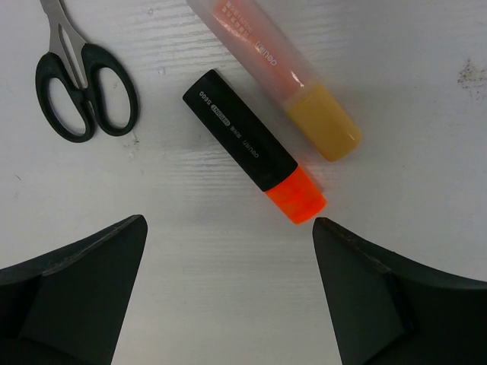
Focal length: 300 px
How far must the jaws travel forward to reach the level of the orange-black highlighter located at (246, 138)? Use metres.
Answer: Approximately 0.044 metres.
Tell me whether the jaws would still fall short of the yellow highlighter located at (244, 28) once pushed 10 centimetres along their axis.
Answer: no
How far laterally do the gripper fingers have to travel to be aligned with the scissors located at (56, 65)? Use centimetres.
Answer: Around 9.8 centimetres to the left.
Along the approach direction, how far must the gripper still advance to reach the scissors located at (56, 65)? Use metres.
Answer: Around 0.074 metres forward.
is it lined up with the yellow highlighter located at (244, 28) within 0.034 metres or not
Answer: no
